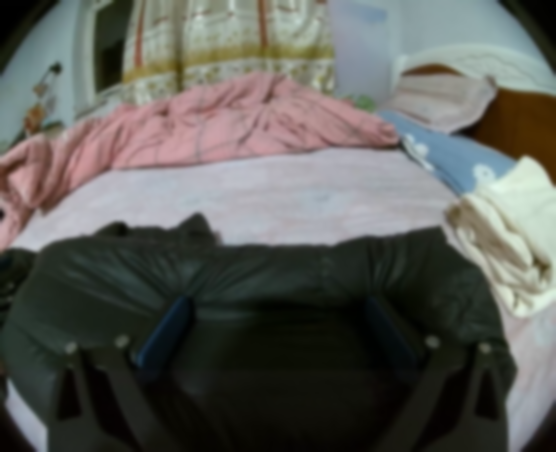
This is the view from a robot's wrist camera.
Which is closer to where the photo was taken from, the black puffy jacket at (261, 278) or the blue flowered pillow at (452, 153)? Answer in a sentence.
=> The nearer to the camera, of the black puffy jacket at (261, 278) and the blue flowered pillow at (452, 153), is the black puffy jacket.
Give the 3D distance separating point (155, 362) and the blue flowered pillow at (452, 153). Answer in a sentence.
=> The segment joining point (155, 362) and the blue flowered pillow at (452, 153) has a length of 584mm.
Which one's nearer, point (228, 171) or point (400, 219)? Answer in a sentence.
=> The nearer to the camera, of point (228, 171) and point (400, 219), is point (400, 219).
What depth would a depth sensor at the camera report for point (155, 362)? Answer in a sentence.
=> The z-distance from the camera to point (155, 362) is 63mm.
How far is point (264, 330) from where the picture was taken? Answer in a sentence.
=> The camera sees point (264, 330) at a depth of 104mm.
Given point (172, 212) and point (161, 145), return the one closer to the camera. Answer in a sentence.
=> When point (172, 212) and point (161, 145) are compared by distance to the camera, the closer is point (172, 212).
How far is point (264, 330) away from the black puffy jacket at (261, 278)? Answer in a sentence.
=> The 3D distance between point (264, 330) and the black puffy jacket at (261, 278) comes to 28mm.
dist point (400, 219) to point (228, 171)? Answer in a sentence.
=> A string stretched from point (400, 219) to point (228, 171) would measure 299mm.
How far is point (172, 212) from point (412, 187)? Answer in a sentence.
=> A string stretched from point (172, 212) to point (412, 187) would measure 402mm.
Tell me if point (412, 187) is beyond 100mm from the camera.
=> Yes.
